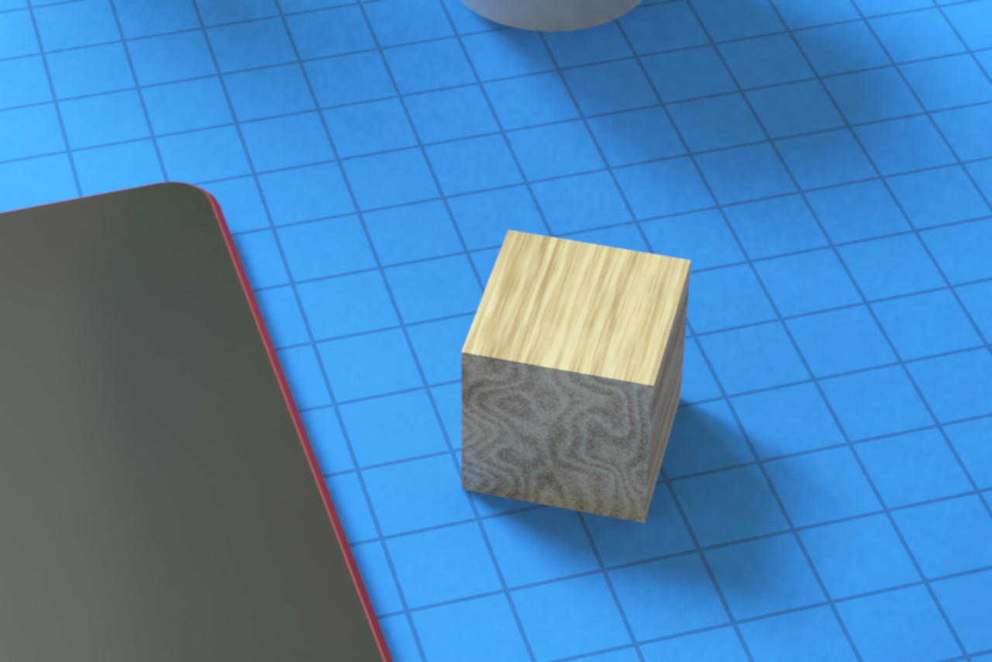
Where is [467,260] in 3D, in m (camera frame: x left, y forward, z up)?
(0.006, 0.535, 0.014)

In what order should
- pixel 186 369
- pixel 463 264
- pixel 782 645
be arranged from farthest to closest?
pixel 463 264
pixel 186 369
pixel 782 645

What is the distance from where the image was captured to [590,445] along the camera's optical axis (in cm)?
47.1

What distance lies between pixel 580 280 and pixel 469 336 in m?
0.026

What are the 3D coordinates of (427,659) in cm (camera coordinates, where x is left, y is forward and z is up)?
(1.2, 45.6, -5.7)

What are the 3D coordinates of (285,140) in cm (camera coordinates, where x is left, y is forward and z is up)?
(4.6, 56.4, 4.1)

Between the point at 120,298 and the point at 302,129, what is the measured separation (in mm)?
73

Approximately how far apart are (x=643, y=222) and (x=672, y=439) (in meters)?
0.065

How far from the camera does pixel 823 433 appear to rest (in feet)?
1.635

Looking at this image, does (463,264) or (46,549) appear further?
(463,264)

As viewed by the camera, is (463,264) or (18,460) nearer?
(18,460)

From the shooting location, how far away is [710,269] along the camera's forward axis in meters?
0.534

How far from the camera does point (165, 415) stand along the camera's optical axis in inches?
19.24

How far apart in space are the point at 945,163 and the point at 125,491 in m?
0.197

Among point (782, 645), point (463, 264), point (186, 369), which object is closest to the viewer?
point (782, 645)

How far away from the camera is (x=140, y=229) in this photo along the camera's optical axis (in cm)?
52.9

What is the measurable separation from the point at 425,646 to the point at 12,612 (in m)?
0.072

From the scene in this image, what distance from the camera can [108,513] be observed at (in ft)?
1.542

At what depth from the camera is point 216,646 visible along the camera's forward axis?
447mm

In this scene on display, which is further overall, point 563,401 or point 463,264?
point 463,264

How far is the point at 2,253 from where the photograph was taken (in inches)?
20.59

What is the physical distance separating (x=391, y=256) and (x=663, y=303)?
82 mm

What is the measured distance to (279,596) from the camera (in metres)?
0.455
